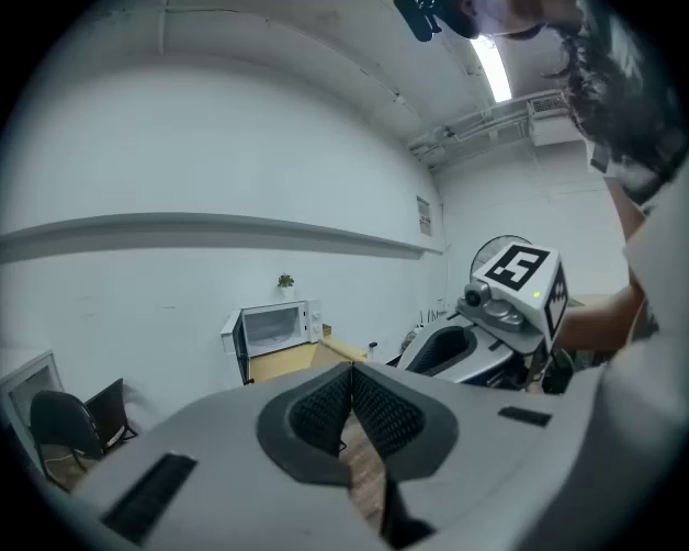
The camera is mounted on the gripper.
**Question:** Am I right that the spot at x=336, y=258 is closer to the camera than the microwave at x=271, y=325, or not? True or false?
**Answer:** false

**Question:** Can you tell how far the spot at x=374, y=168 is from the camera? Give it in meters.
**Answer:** I'd estimate 1.623m.

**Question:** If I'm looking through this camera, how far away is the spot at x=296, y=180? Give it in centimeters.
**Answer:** Depth: 107.2cm.

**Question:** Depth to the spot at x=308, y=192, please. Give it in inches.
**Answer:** Depth: 44.4in.

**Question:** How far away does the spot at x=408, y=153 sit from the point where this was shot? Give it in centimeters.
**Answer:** It's roughly 220.0cm from the lens.

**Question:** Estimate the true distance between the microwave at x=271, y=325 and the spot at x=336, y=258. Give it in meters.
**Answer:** The distance is about 0.755m.

